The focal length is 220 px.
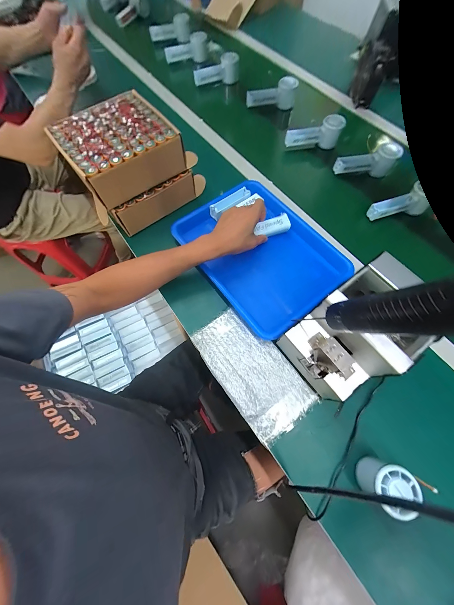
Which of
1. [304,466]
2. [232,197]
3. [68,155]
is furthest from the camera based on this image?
[232,197]

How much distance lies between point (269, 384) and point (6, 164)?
0.877m

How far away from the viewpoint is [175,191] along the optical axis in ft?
1.600

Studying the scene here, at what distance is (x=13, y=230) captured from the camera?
0.770 m

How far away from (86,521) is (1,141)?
80.6 centimetres

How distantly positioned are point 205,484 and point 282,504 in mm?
594

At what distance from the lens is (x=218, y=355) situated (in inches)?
16.03

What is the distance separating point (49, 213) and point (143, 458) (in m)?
0.907

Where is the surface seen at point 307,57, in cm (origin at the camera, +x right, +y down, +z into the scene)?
(41.2, -125.3, 112.2)

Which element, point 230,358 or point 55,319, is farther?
point 230,358

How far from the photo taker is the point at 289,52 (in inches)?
42.10

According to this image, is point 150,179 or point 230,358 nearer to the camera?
point 230,358

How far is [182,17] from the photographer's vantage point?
0.728 meters

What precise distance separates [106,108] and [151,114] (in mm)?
91

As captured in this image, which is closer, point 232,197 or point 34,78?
point 232,197

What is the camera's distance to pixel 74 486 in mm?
189

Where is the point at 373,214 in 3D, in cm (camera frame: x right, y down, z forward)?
(33.8, -20.1, 50.4)

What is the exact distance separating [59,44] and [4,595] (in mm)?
1033

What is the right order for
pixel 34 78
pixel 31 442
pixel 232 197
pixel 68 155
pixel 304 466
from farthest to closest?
pixel 34 78, pixel 232 197, pixel 68 155, pixel 304 466, pixel 31 442

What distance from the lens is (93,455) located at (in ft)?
0.747

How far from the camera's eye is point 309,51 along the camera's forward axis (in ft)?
3.623

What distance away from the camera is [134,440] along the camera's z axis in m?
0.301

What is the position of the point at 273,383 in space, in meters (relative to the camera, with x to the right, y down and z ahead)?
(0.083, 0.144, 0.390)
